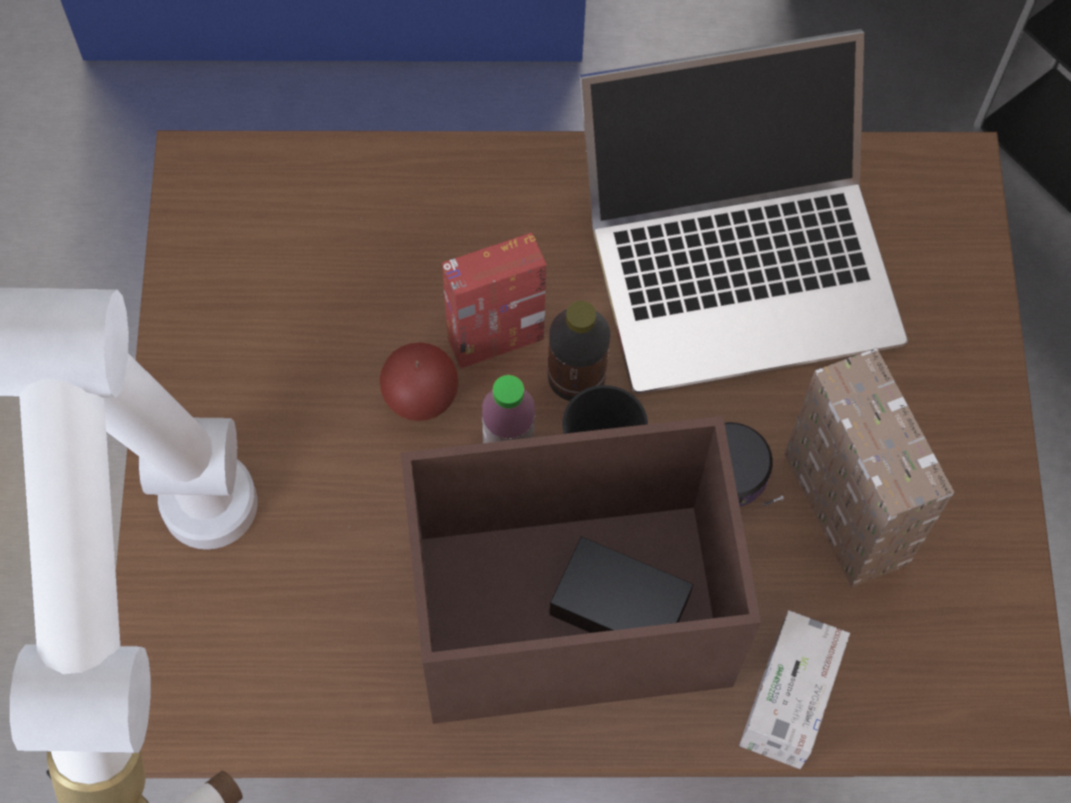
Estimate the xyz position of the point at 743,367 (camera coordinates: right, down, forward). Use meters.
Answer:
(0.221, -0.037, 1.927)

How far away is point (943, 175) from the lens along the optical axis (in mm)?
2039

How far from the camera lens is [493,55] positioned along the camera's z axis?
316.6 centimetres

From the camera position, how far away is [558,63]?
3.19 meters

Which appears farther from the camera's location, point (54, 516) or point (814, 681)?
point (814, 681)

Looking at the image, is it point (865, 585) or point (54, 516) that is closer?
point (54, 516)

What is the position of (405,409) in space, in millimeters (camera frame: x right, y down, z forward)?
(-134, 8, 1860)

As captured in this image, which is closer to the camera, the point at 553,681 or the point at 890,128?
the point at 553,681

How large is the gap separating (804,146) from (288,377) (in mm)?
614

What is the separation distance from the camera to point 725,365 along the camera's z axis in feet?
6.32

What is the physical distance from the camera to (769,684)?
5.660 ft

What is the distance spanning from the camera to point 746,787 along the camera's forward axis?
267.5 centimetres

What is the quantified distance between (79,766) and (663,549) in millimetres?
733

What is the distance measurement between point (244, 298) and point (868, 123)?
152.5 cm

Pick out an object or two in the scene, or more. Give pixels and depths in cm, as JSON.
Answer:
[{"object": "box", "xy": [616, 591], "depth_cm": 179.0}, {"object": "laptop", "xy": [736, 212], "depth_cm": 200.2}]

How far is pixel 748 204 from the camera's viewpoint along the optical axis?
6.585 feet

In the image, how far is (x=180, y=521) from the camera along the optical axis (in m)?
1.82

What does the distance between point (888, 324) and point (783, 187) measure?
0.638 ft
